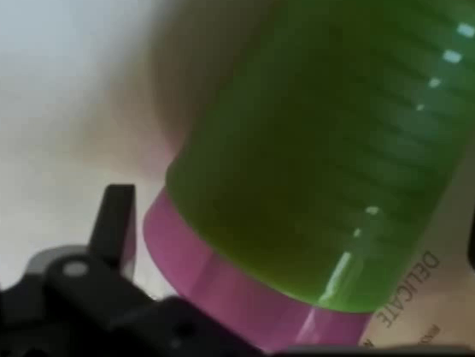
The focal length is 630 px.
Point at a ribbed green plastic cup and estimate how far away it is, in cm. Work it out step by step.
Location: (309, 173)
Endpoints: (236, 66), (450, 174)
Apparent size = √((450 − 236)² + (174 − 66)²) = 240 px
True size ≈ 6.1 cm
Distance from the camera = focal length × true size / apparent size = 630 × 6.1 / 240 = 16.0 cm
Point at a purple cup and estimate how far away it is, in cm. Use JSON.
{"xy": [278, 323], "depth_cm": 16.1}
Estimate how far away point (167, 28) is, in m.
0.190
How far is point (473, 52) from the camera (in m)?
0.148
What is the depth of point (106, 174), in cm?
21.8
